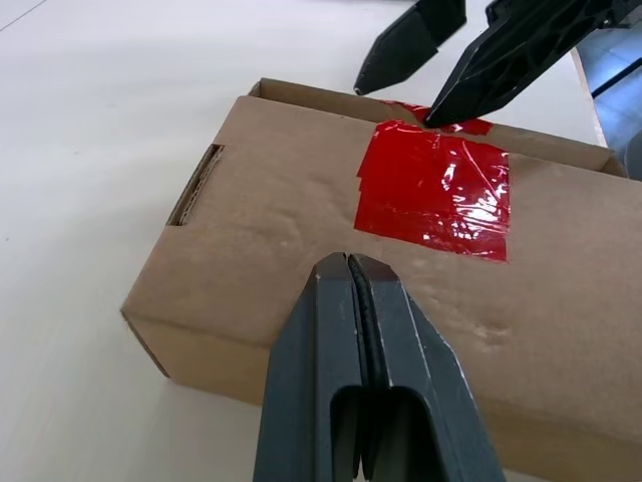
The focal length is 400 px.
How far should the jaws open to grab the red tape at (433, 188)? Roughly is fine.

That'd be about 5 centimeters.

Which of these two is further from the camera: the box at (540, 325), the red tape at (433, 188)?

My answer is the red tape.

